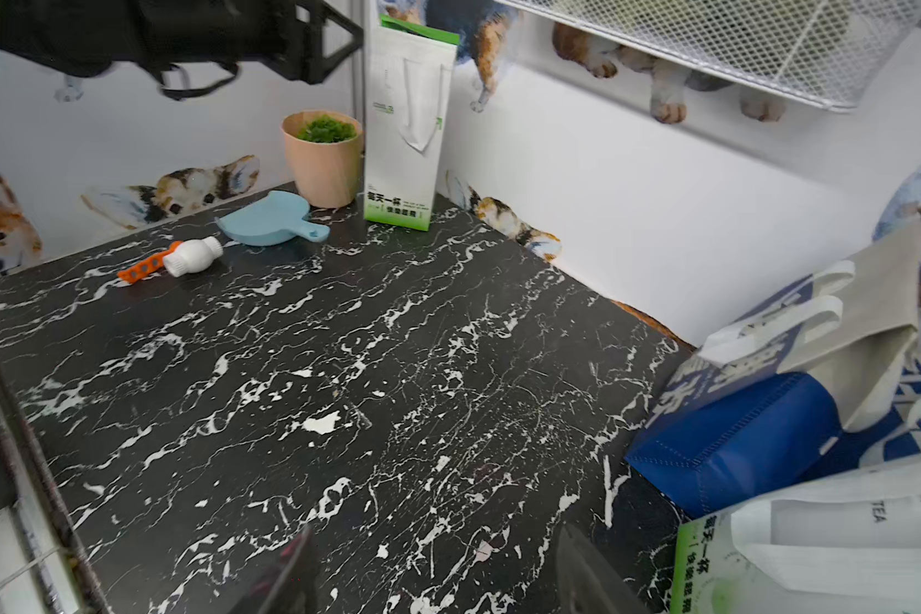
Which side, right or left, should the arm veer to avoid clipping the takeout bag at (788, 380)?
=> Left.
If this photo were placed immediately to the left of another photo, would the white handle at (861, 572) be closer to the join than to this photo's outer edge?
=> Yes.
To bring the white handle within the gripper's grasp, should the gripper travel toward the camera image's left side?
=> No.
